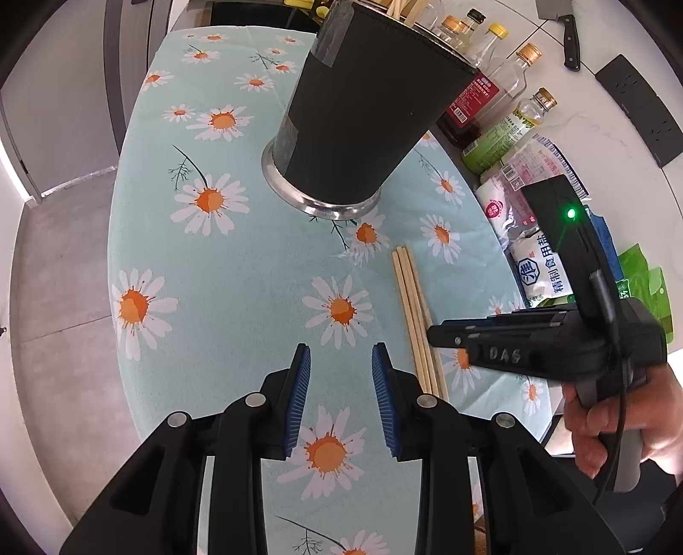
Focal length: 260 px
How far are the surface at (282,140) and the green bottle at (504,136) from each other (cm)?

It's about 34.8 cm.

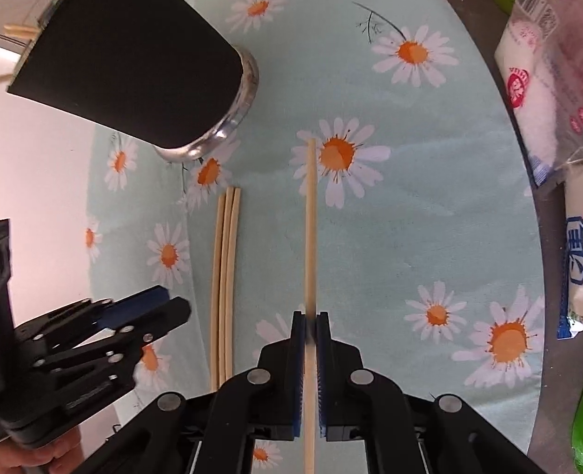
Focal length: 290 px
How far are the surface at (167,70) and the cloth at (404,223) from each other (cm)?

It's about 17.0 cm.

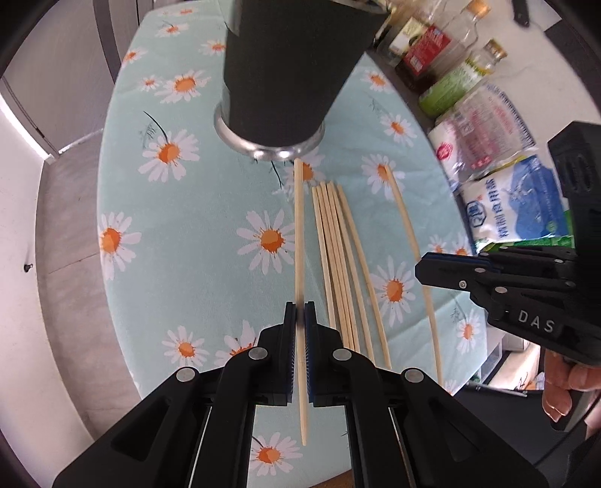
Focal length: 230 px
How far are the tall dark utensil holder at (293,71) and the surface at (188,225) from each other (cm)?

It's about 14.4 cm.

